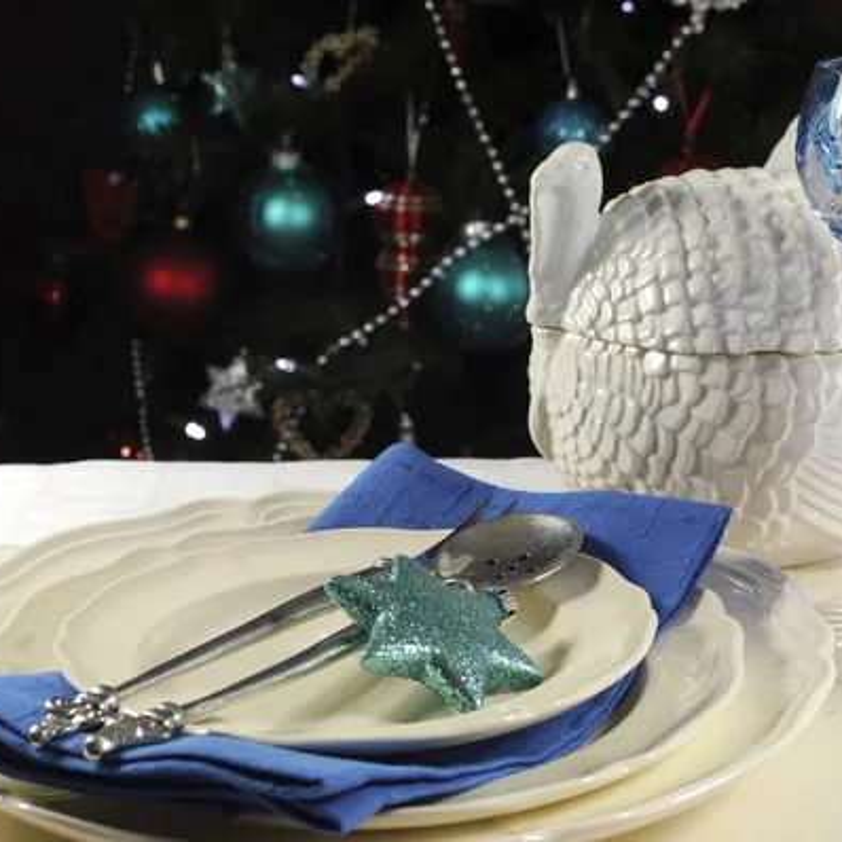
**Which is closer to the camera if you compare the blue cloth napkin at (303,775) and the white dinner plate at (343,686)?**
The blue cloth napkin, by the look of it.

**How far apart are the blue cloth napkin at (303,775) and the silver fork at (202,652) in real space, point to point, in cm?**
approx 10.0 cm

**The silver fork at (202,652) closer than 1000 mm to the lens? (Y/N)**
Y

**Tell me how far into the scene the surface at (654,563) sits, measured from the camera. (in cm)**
Somewhere near 80.6 cm.

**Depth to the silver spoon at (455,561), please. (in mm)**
I'd estimate 803 mm.

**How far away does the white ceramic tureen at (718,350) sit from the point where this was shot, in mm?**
About 881 mm from the camera.

